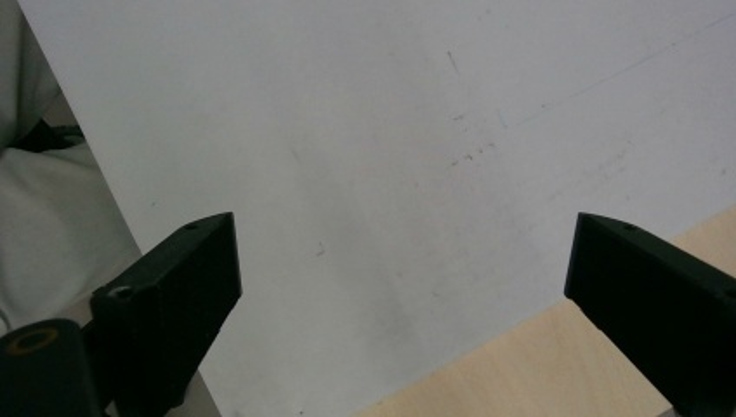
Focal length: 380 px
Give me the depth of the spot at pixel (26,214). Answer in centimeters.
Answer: It's about 33.8 centimeters away.
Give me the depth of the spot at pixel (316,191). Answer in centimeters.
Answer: It's about 24.7 centimeters away.
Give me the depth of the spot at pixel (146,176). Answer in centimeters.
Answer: It's about 23.7 centimeters away.
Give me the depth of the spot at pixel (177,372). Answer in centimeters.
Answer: It's about 7.0 centimeters away.
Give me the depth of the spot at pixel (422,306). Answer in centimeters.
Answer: It's about 24.9 centimeters away.
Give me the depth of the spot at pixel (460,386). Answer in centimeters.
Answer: It's about 25.6 centimeters away.
